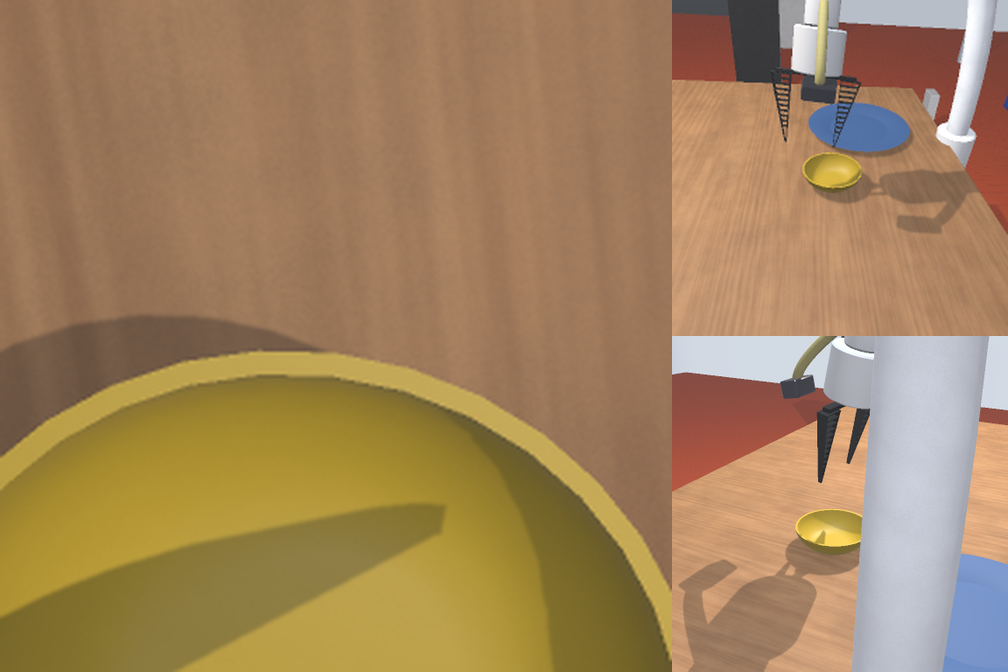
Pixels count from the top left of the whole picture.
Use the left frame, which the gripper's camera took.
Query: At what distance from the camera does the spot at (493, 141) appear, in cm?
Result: Approx. 19.8 cm
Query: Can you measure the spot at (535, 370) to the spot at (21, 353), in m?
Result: Approx. 0.076 m
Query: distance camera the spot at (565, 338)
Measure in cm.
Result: Approx. 19.9 cm
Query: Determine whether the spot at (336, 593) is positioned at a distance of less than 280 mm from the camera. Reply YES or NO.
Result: YES
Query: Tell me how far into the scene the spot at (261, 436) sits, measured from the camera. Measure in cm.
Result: Approx. 19.4 cm
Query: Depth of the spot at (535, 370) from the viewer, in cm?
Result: Approx. 20.0 cm
